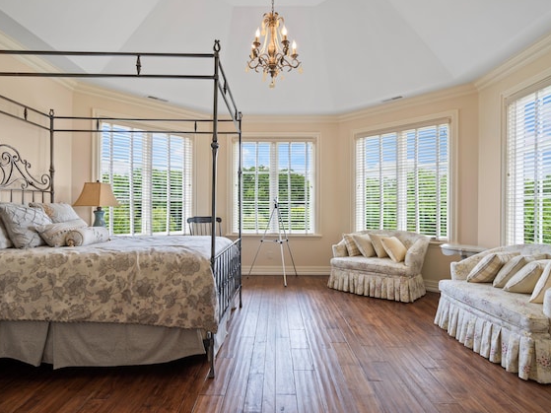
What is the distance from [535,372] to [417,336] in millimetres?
889

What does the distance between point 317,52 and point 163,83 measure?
2.24 meters

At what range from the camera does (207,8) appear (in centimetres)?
391

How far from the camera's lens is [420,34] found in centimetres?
385

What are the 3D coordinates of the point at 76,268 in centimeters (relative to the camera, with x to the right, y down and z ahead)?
(-135, 42, 214)

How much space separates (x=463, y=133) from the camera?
439 cm

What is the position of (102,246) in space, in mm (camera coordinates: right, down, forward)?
(-1359, 316, 2480)

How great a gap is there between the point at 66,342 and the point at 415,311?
340cm

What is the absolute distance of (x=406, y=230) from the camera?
4.91m

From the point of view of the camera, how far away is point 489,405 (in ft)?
6.23

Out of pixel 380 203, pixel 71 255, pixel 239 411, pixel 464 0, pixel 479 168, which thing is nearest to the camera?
pixel 239 411

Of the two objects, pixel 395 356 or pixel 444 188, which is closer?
pixel 395 356

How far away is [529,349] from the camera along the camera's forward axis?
85.5 inches

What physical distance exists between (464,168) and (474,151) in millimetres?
244

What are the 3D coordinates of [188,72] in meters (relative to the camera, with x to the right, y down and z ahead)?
(-1.20, -1.86, 4.41)

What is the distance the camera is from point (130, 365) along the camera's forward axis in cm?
228

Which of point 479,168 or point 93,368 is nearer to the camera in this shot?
point 93,368

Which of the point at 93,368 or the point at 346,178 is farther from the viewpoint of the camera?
the point at 346,178

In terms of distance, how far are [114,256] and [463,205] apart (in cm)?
430

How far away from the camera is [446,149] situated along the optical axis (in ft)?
15.0

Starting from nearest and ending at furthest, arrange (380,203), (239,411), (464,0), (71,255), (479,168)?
(239,411), (71,255), (464,0), (479,168), (380,203)

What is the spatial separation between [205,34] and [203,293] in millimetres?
3479

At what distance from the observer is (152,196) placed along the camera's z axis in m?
4.83
